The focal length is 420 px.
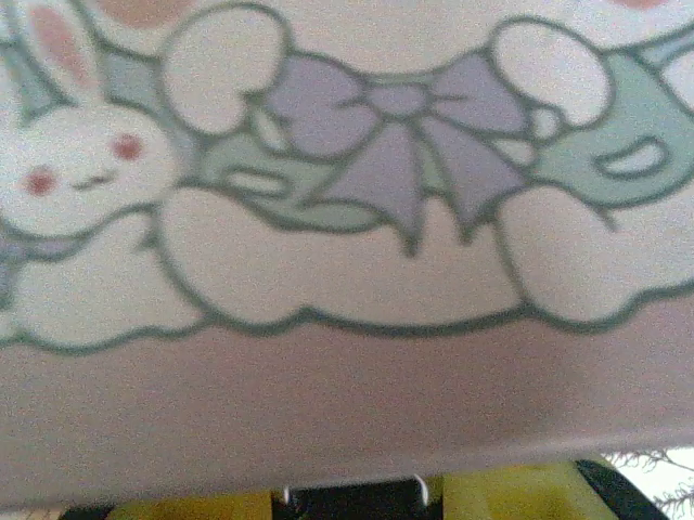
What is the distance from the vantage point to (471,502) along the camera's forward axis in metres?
0.06

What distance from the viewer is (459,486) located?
5.9cm

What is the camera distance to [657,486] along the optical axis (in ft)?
0.31

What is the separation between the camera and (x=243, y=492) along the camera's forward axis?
6.0cm

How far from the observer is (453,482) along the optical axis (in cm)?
5.9

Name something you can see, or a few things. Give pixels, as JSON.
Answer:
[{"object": "small black padlock", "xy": [347, 503]}]

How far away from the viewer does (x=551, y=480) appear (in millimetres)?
58
